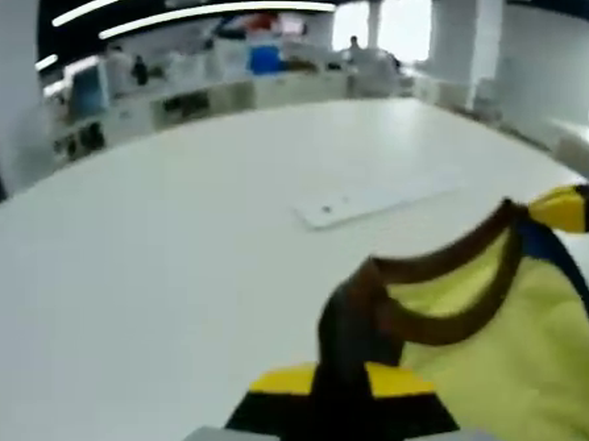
Operator: If I'm looking through this camera, how far away is the spot at pixel [389, 29]? Give it in inches.
Robot: 160.2 inches
Operator: Please give distance of the garment @ [525, 362] from the spot at pixel [232, 310]. Give it in inches.
Robot: 8.7 inches
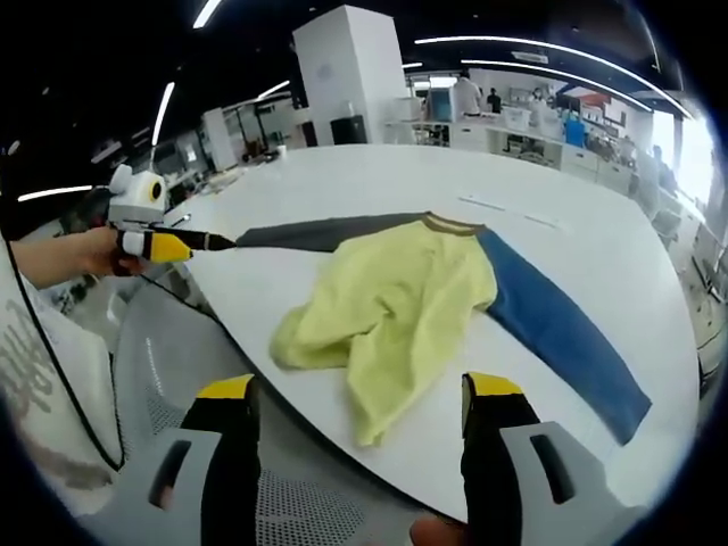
Operator: If I'm looking through this camera, how far away is the shirt @ [391, 307]? Give it in inches.
Robot: 12.5 inches
Operator: Please give distance of the shirt @ [391, 307] from the spot at pixel [286, 113]. Give it in inches.
Robot: 242.7 inches
